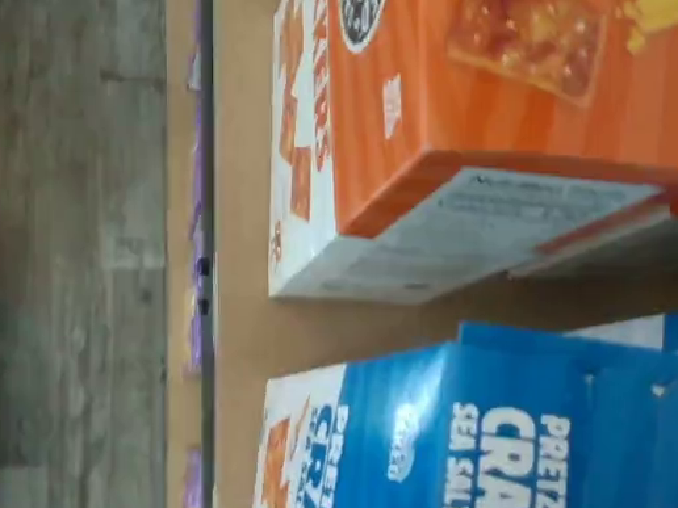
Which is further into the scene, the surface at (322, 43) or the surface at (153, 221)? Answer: surface at (153, 221)
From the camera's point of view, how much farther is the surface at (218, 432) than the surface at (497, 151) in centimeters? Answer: 18.2
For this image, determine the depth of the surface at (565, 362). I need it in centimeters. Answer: 15.3
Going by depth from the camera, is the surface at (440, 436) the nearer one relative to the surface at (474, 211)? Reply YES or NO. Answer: YES.
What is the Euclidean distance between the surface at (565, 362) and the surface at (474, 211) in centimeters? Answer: 6.1
